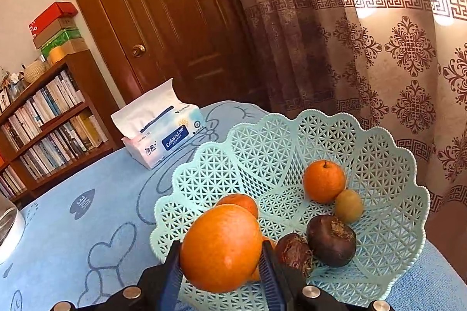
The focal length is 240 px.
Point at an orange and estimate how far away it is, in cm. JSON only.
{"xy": [220, 248], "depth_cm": 9.9}
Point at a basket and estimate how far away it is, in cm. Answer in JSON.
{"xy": [377, 174], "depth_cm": 17.8}
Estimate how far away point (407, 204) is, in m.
0.133
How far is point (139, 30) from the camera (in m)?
1.009
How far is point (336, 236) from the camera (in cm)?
15.1
